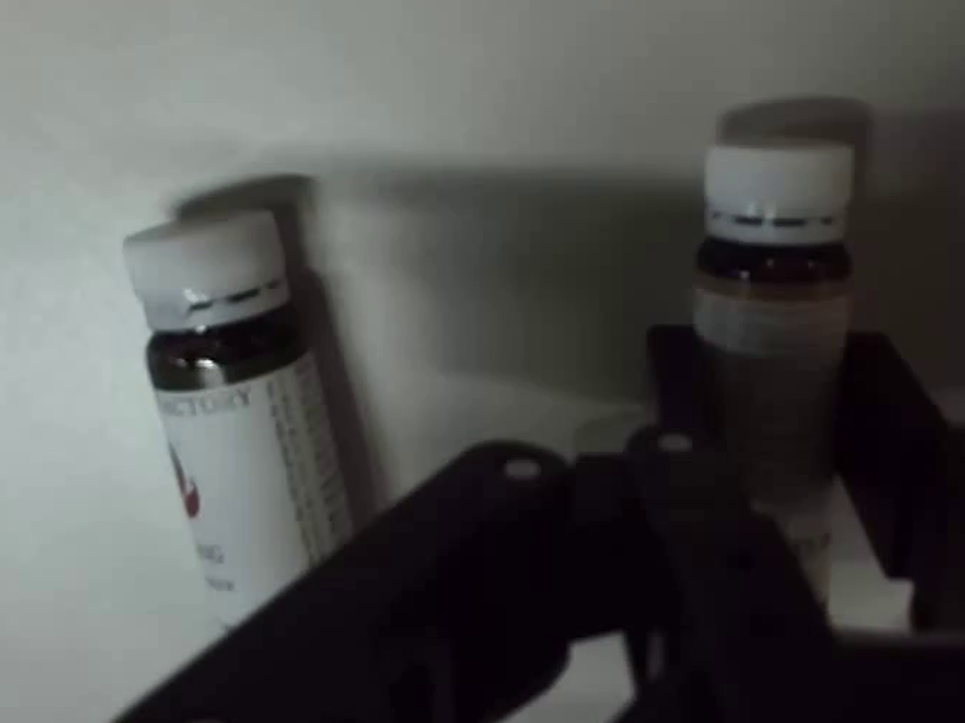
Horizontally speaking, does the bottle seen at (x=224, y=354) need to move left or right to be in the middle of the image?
right
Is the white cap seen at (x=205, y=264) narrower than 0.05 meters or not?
yes
